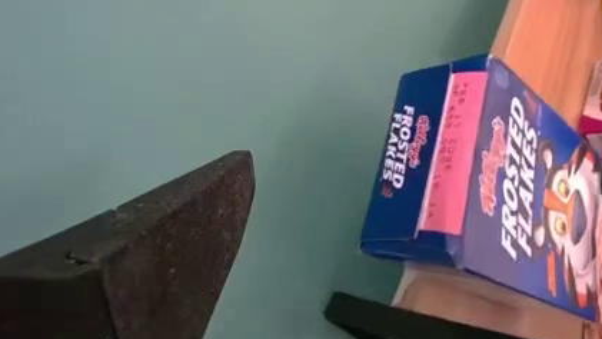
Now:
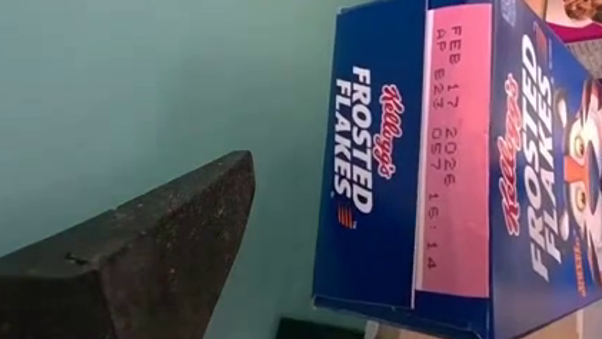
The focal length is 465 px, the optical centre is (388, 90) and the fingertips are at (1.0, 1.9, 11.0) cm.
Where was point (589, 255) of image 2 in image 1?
[566, 271]
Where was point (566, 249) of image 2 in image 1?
[539, 252]
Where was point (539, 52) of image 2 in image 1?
[528, 111]
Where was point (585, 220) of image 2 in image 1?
[564, 244]
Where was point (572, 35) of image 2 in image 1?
out of view
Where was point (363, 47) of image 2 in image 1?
[412, 94]
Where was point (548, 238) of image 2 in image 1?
[520, 233]
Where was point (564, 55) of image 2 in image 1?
[554, 120]
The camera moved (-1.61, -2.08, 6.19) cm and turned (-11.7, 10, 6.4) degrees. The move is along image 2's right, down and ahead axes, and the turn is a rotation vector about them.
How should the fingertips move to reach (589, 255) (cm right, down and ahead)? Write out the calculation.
Match in image 1: (566, 271)
Lens distortion: small
Corrected for the turn = (566, 271) rotated by (11.7, -10, -6.4) degrees = (483, 148)
Shift in y = 148 - 255 = -107 px
Pixels from centre = 148 - 90 = 58 px
Depth = (focal length * move down - pixels from centre * move ahead) / shift = (465 * (-2.08) - 58 * 6.19) / (-107) = (-967.2 - 359.02) / (-107) = -1326.22 / (-107) = 12.4 cm
Right of the camera = (x - centre x) * depth / focal length = (589 - 388) * 12.4 / 465 = 5.4 cm
Down from the camera = (y - centre y) * depth / focal length = (255 - 90) * 12.4 / 465 = 4.4 cm
From the fingertips = (right, down, depth) - fingertips = (5.4, 4.4, 12.4) - (1.0, 1.9, 11.0) = (4.4, 2.5, 1.4) cm
Is that point where the fingertips would close? no
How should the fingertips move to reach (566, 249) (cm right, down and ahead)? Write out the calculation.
Match in image 1: (539, 252)
Lens distortion: small
Corrected for the turn = (539, 252) rotated by (11.7, -10, -6.4) degrees = (459, 135)
Shift in y = 135 - 249 = -114 px
Pixels from centre = 135 - 90 = 45 px
Depth = (focal length * move down - pixels from centre * move ahead) / shift = (465 * (-2.08) - 45 * 6.19) / (-114) = (-967.2 - 278.55) / (-114) = -1245.75 / (-114) = 10.9 cm
Right of the camera = (x - centre x) * depth / focal length = (566 - 388) * 10.9 / 465 = 4.2 cm
Down from the camera = (y - centre y) * depth / focal length = (249 - 90) * 10.9 / 465 = 3.7 cm
From the fingertips = (right, down, depth) - fingertips = (4.2, 3.7, 10.9) - (1.0, 1.9, 11.0) = (3.2, 1.8, -0.1) cm
Is that point where the fingertips would close? no
